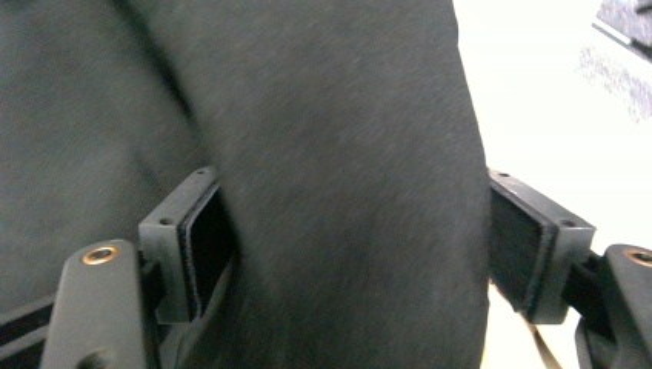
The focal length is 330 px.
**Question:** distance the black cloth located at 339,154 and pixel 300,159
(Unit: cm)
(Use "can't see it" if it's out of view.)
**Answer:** 1.0 centimeters

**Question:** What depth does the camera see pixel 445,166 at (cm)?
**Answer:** 8.8 centimeters

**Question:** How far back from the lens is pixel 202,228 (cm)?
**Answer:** 8.2 centimeters

